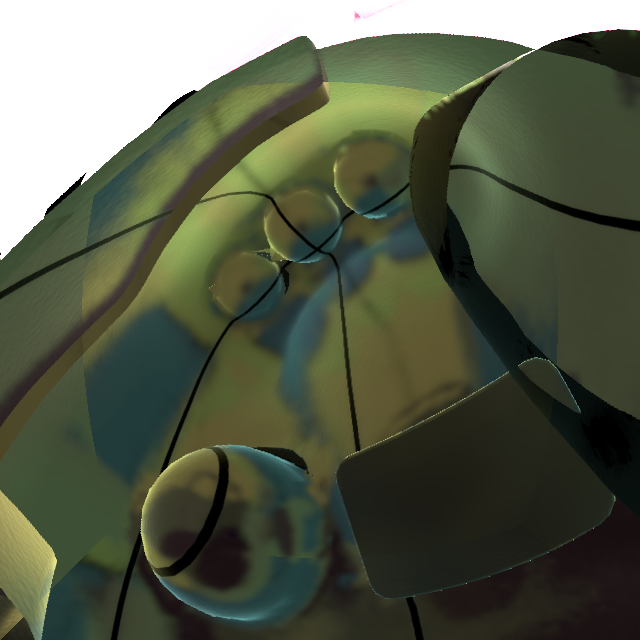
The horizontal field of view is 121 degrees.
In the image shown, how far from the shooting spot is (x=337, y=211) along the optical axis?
2.64 inches

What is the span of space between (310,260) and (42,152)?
525.9 centimetres

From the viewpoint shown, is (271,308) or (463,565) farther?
(271,308)

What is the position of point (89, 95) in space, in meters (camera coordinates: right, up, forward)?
(-3.934, 3.832, 3.063)

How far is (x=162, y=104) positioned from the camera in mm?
4089

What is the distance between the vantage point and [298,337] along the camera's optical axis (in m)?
0.063

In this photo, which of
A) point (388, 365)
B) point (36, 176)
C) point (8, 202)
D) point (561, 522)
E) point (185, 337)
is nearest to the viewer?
point (561, 522)

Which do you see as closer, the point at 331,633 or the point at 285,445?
the point at 331,633

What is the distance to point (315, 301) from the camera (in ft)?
0.219

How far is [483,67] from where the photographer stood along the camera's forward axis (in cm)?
1.3

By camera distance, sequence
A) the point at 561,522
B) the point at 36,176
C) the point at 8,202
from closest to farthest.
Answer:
the point at 561,522 < the point at 8,202 < the point at 36,176

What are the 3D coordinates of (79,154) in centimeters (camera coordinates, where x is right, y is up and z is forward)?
(-363.7, 250.3, 306.7)

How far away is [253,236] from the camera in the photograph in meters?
0.072

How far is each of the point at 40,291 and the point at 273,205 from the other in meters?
0.056

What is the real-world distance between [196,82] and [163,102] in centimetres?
134.6

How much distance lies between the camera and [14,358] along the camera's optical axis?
0.014 meters

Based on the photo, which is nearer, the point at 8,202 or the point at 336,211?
the point at 336,211

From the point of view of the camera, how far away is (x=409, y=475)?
21 millimetres

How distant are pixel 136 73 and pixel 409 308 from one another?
6332 millimetres

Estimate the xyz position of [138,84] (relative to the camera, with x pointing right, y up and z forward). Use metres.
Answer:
(-3.264, 4.235, 3.575)

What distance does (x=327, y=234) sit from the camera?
2.54 inches

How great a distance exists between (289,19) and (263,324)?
2.803m

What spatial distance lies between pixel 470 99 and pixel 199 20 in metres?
5.533
